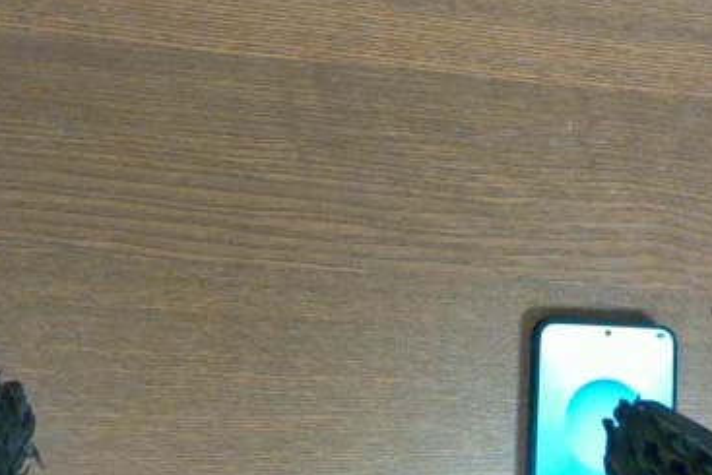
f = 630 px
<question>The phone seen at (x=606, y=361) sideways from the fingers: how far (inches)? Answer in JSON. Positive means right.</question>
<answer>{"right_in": 5.5}</answer>
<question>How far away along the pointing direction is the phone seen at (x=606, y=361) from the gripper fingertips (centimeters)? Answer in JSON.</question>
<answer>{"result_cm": 18.4}</answer>
